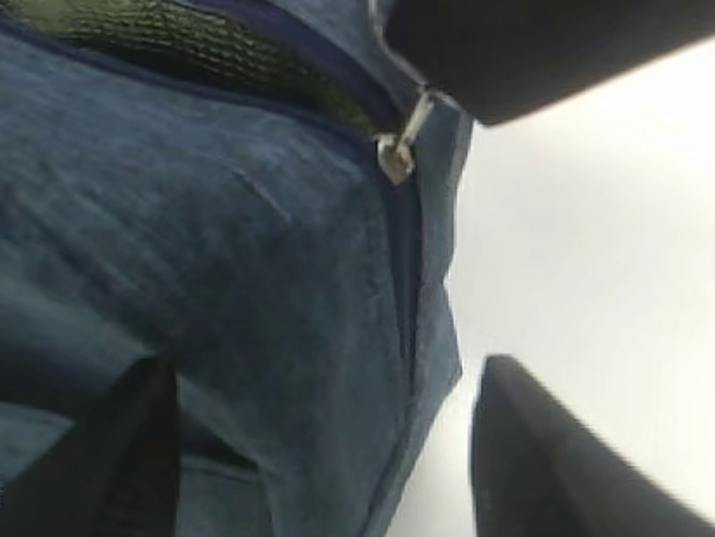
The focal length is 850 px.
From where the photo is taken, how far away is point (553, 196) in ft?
1.052

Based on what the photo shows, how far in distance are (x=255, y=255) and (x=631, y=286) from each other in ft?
0.699

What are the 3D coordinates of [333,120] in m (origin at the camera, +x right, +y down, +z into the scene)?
(-0.004, -0.024, 0.135)

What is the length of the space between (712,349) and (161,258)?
23.0 cm

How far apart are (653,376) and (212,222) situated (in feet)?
0.686

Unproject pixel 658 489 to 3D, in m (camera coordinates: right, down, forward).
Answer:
(0.029, 0.021, 0.086)

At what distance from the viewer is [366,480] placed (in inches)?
6.76

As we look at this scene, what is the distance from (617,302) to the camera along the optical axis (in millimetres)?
298

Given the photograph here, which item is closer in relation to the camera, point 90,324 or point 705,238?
point 90,324

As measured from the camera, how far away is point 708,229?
313mm

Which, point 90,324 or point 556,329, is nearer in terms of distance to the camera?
point 90,324

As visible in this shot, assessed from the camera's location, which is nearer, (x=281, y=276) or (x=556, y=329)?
(x=281, y=276)

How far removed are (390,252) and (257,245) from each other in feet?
0.120

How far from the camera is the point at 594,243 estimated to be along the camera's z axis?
310 mm

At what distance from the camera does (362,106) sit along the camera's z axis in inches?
5.39

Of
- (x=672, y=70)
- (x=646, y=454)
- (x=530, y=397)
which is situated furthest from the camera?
(x=672, y=70)

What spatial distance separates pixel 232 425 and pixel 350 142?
0.047 metres

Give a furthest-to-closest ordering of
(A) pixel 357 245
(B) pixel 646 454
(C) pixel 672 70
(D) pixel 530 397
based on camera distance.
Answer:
(C) pixel 672 70
(B) pixel 646 454
(A) pixel 357 245
(D) pixel 530 397

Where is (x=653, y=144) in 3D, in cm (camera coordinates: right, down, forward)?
(11.3, -4.8, 33.3)

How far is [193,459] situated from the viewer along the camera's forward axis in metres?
0.142

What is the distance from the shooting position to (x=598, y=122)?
33.9 cm

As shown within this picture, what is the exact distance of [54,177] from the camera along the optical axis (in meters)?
0.105

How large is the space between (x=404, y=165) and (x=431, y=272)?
40 mm
